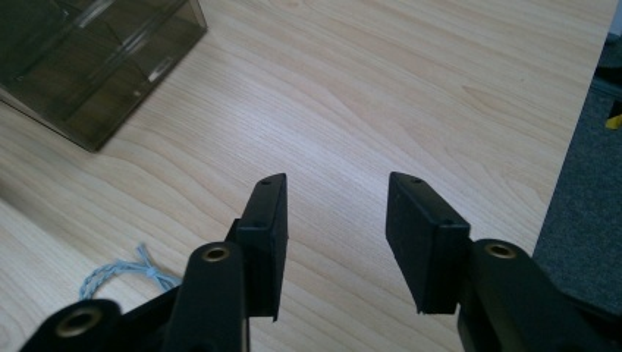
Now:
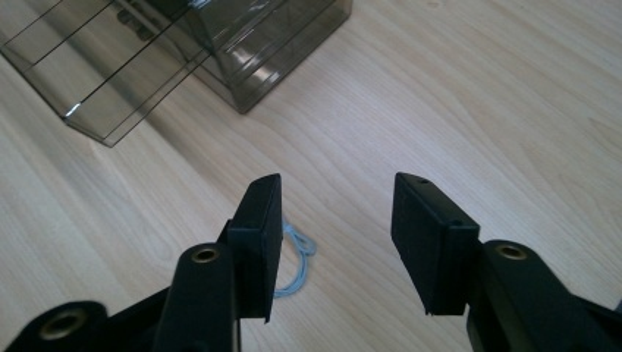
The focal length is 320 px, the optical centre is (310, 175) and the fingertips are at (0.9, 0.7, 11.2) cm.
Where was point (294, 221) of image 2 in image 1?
[162, 261]
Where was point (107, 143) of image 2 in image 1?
out of view
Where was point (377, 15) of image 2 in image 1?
[237, 23]
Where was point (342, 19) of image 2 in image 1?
[199, 34]
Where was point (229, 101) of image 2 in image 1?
[73, 141]
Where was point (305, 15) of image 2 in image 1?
[142, 28]
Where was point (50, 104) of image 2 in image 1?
out of view
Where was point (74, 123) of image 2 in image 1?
out of view
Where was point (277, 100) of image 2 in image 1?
[135, 129]
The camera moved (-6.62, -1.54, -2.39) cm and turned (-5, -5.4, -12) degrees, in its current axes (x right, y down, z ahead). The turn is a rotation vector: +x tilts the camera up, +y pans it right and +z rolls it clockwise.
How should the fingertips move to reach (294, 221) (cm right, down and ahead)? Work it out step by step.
Match in image 1: (162, 261)
Lens distortion: small
With the camera's turn undone = (162, 261) rotated by (5, 5.4, 12) degrees = (188, 202)
Parallax in x = 188 − 294 = -106 px
Pixels from centre = 188 − 310 = -122 px
Depth = (focal length × move right − pixels from centre × move ahead) / parallax = (320 × (-6.62) − (-122) × (-2.39)) / (-106) = (-2118.4 − 291.58) / (-106) = -2409.98 / (-106) = 22.7 cm
Right of the camera = (x − centre x) × depth / focal length = (294 − 310) × 22.7 / 320 = -1.1 cm
Down from the camera = (y − centre y) × depth / focal length = (221 − 175) × 22.7 / 320 = 3.3 cm
From the fingertips = (right, down, depth) − fingertips = (-1.1, 3.3, 22.7) − (0.9, 0.7, 11.2) = (-2.0, 2.6, 11.5) cm
If I closed now, would that point be between the fingertips? no
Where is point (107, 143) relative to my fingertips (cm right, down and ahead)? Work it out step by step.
Match in image 1: out of view, so can't triangulate
Depth ≈ 17.1 cm
Right of the camera = (x − centre x) × depth / focal length = (107 − 310) × 17.1 / 320 = -10.8 cm
Down from the camera = (y − centre y) × depth / focal length = (143 − 175) × 17.1 / 320 = -1.7 cm
From the fingertips = (right, down, depth) − fingertips = (-10.8, -1.7, 17.1) − (0.9, 0.7, 11.2) = (-11.7, -2.4, 5.9) cm
If I closed now, would that point be between the fingertips? no
